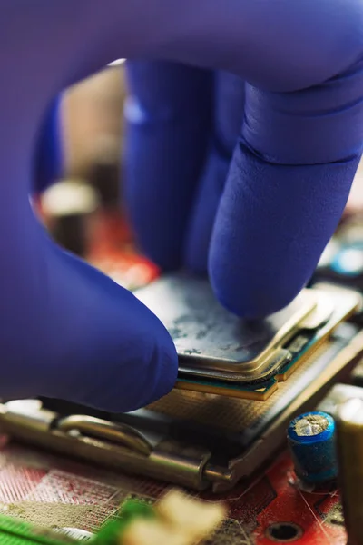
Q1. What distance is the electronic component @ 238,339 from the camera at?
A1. approx. 192 mm

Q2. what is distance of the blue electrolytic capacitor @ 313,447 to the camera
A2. approx. 181 mm

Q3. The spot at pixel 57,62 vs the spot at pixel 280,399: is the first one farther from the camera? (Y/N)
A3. N

